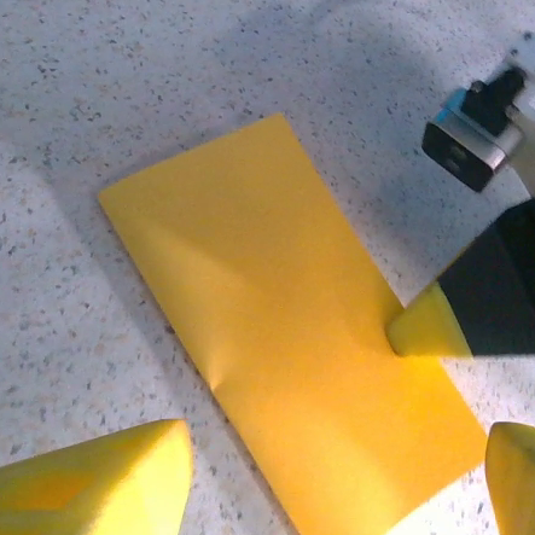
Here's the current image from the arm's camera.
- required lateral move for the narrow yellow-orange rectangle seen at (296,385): left
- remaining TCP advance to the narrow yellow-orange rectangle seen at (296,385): 10 centimetres
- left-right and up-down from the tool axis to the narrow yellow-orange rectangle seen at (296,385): 2 centimetres to the left / 7 centimetres down
